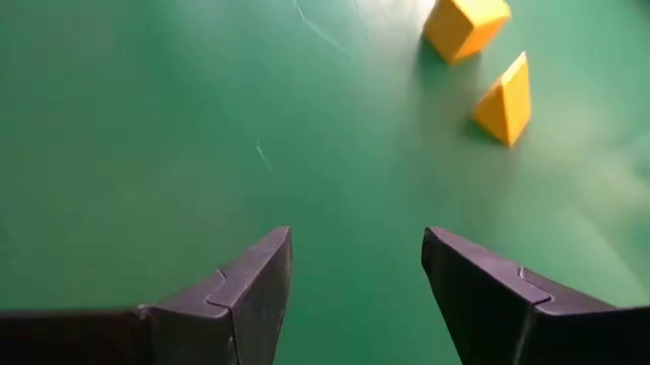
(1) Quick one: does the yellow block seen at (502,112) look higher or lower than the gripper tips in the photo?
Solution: higher
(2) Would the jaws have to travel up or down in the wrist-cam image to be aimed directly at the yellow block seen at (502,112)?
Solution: up
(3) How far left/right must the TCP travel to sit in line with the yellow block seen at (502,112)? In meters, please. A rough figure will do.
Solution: right 0.08
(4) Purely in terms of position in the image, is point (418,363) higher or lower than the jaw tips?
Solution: lower
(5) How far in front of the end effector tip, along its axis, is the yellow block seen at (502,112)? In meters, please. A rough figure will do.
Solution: 0.09
